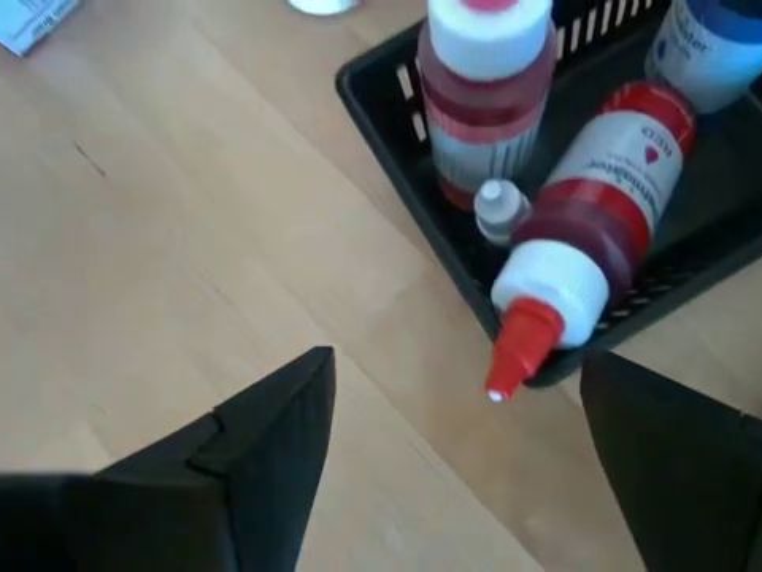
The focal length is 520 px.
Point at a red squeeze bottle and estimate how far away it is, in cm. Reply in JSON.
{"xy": [581, 240], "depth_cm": 13.4}
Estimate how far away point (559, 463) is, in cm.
17.7
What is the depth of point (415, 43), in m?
0.161
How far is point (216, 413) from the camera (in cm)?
7.4
